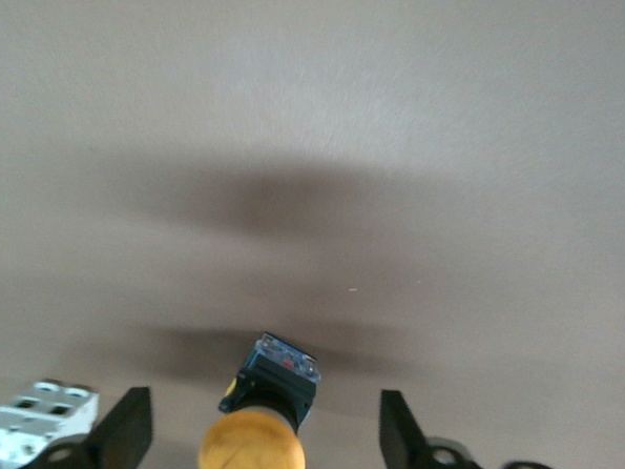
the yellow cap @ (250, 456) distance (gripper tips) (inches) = 1
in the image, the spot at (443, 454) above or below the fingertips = below
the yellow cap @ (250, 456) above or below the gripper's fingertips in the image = below
